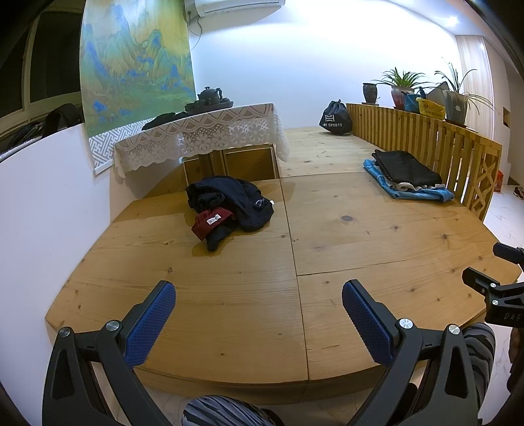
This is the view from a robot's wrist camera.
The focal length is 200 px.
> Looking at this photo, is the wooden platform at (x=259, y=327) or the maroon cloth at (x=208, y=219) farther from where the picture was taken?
the maroon cloth
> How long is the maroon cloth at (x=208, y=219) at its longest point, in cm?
10 centimeters
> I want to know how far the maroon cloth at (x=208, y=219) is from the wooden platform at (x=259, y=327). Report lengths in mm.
270 millimeters
